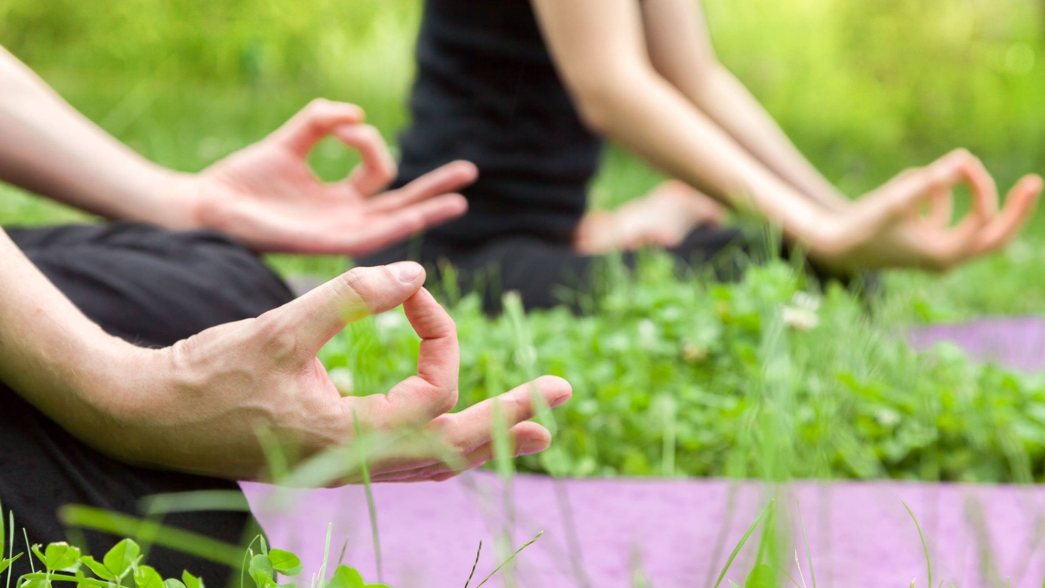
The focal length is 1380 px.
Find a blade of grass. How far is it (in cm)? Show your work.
Location: (151, 531)
Endpoints: (60, 511), (239, 556)
Apparent size = √((239 − 60)² + (556 − 511)²) = 185 px
Actual size ≈ 6.0 cm
Distance from the camera = focal length × actual size ÷ apparent size = 1380 × 6.0 ÷ 185 = 44.8 cm
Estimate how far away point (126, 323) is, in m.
0.53
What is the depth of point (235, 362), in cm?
44.0
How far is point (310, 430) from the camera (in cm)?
44.5
